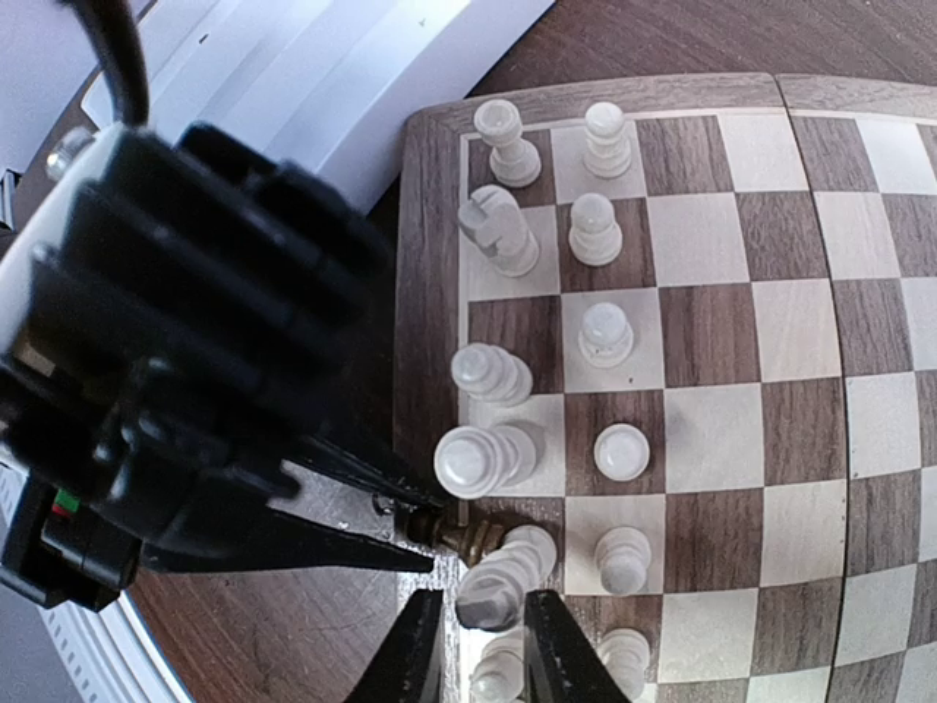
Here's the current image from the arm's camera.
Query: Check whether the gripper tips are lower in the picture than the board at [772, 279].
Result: Yes
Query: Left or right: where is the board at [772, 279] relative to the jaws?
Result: Right
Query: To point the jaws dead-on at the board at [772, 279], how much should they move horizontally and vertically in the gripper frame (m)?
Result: 0.09 m right; 0.05 m up
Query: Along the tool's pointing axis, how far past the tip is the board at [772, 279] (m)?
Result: About 0.07 m
